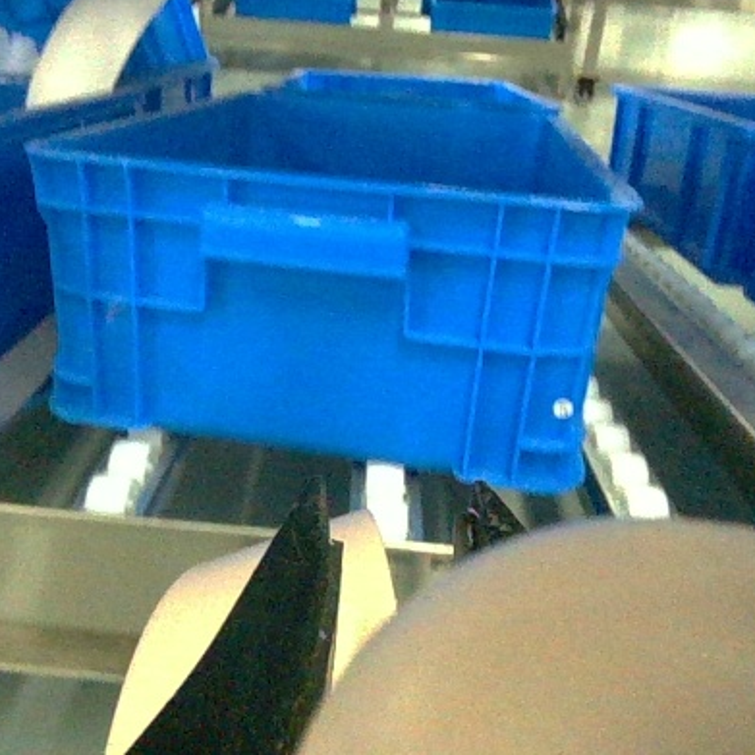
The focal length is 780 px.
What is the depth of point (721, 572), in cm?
6.7
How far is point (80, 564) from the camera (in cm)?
35.8
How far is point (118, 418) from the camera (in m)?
0.456
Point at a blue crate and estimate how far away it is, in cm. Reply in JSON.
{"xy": [331, 282], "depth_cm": 40.6}
